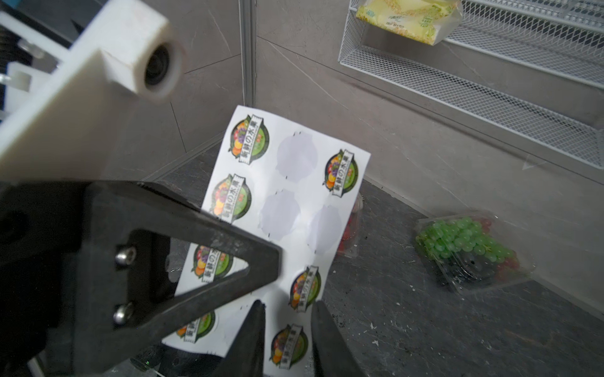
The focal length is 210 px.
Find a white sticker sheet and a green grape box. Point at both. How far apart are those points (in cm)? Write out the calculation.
White sticker sheet: pixel (300, 172), depth ≈ 10.6 cm
Green grape box: pixel (479, 255), depth ≈ 42.6 cm
Gap across the image ≈ 39.9 cm
Depth gap = 42.6 - 10.6 = 32.0 cm
Straight-line distance = √(gap across the image² + depth gap²) = √(39.9² + 32.0²) = 51.1 cm
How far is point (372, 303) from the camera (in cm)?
42.5
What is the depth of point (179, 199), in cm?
10.6
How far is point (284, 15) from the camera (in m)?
0.56
